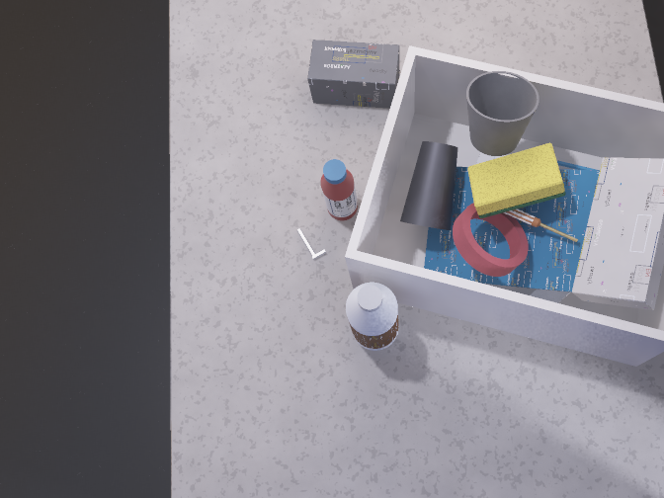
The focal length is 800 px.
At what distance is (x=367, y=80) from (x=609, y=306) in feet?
1.527

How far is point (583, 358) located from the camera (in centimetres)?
107.0

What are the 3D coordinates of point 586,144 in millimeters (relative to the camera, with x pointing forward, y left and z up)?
(1127, -365, 150)

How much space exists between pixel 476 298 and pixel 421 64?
1.064 ft

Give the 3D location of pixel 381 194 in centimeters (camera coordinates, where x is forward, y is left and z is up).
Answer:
(106.7, -6.7, 7.4)

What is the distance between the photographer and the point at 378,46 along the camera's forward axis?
45.35 inches

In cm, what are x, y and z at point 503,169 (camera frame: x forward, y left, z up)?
(101.1, -22.0, 10.2)

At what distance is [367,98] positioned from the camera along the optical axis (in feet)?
3.880

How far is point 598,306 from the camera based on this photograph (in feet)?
3.563

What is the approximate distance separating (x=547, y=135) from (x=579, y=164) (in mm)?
65

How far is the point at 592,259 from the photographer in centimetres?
96.5

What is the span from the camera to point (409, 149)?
3.871 feet

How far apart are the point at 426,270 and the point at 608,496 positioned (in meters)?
0.389

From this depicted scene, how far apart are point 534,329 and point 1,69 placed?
1862mm

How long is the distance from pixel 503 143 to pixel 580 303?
25.7cm

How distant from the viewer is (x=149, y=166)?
2.181 meters

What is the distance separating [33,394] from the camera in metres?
2.024

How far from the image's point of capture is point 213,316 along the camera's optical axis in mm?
1135
